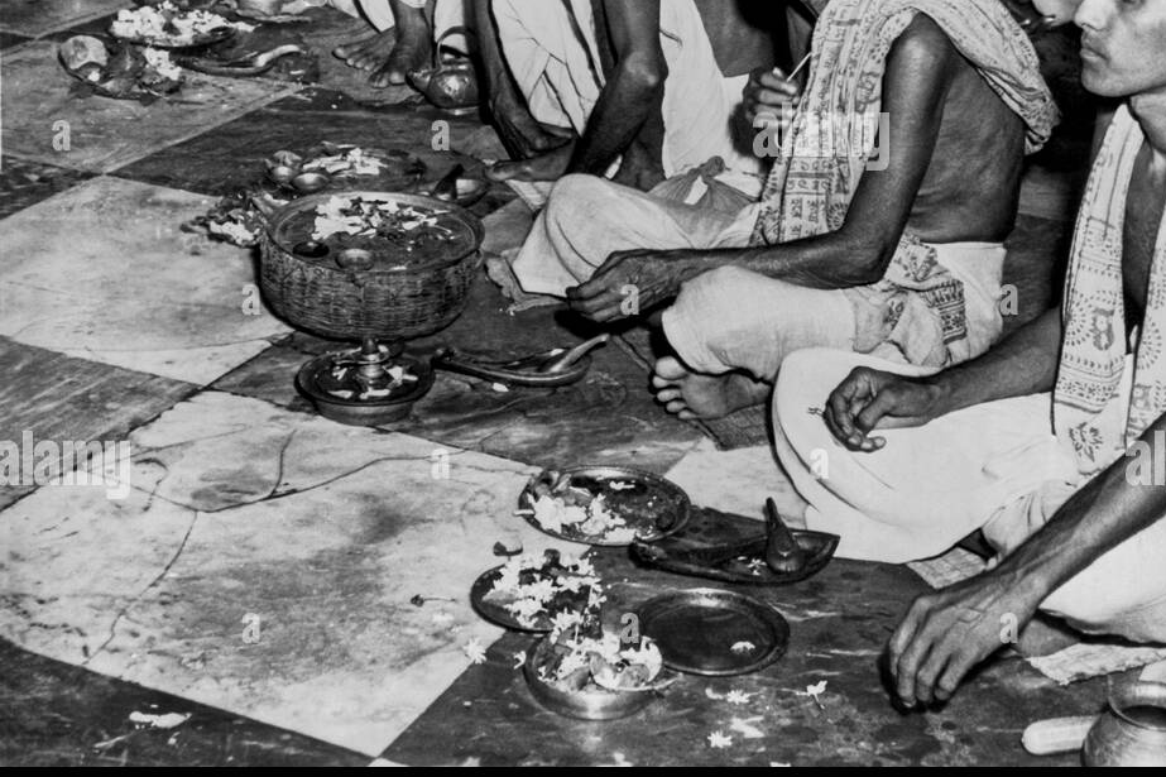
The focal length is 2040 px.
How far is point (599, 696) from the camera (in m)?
3.719
